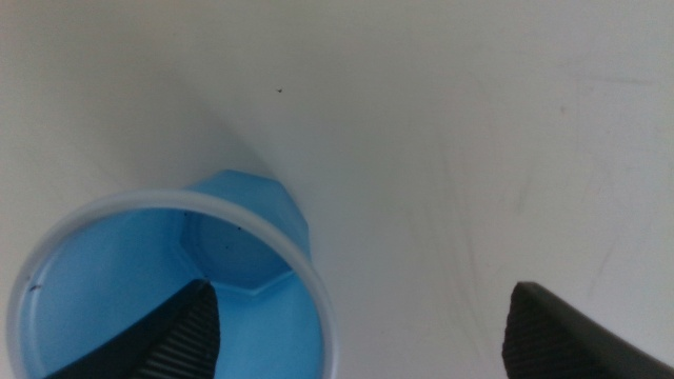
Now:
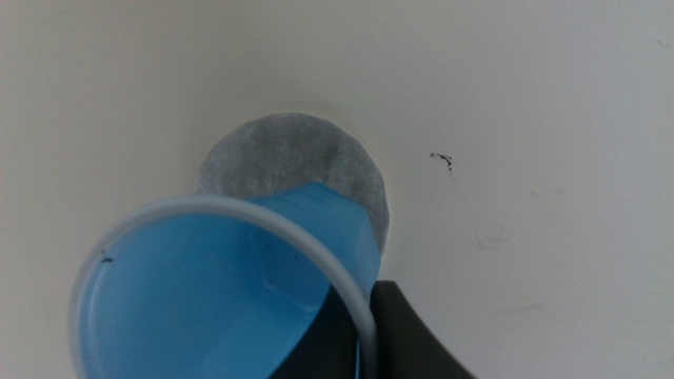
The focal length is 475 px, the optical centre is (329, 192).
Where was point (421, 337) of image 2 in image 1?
on the gripper
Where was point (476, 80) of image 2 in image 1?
out of view
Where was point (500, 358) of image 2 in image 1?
out of view
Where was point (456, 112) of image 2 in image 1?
out of view
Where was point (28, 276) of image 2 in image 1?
out of view
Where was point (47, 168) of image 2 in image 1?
out of view
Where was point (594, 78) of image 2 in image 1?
out of view
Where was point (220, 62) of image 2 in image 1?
out of view
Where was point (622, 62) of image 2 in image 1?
out of view
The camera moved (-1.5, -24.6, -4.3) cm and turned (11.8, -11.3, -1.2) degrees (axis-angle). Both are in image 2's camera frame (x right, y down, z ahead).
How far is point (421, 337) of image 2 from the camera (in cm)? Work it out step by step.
In image 1: it moves with the camera, so can't triangulate
Estimated depth ~ 8.8 cm
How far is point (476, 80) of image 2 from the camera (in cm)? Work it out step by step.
In image 1: out of view, so can't triangulate
Estimated depth ~ 19.5 cm
